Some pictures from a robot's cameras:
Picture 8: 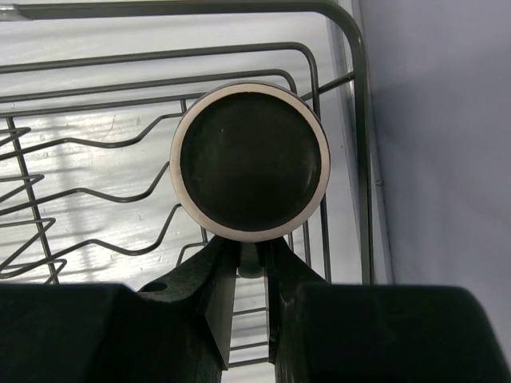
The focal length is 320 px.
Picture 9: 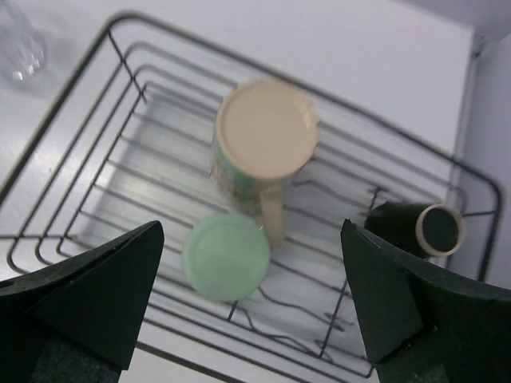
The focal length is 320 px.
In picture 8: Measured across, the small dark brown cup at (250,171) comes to 49 mm.
